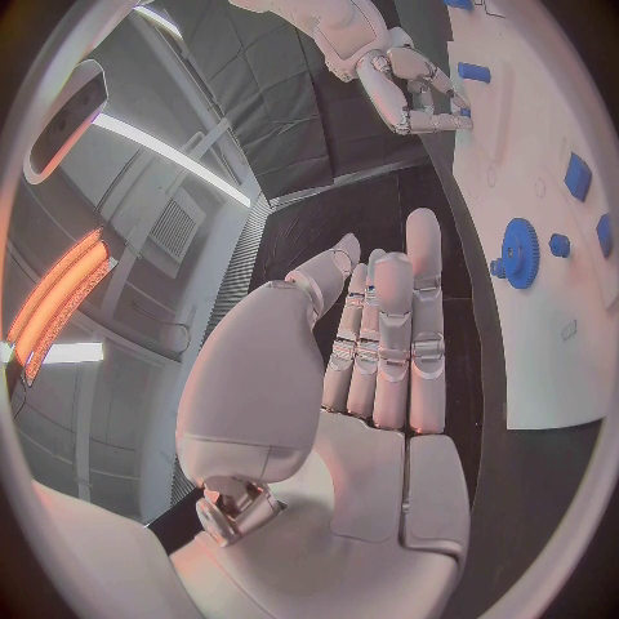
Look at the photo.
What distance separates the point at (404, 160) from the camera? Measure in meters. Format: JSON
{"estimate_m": 0.94}

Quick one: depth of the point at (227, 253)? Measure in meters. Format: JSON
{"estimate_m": 1.68}

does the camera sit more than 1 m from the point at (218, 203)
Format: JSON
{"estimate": true}

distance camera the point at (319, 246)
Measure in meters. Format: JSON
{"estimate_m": 1.05}

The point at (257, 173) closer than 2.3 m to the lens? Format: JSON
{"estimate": true}

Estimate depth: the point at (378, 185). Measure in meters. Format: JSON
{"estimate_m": 1.00}

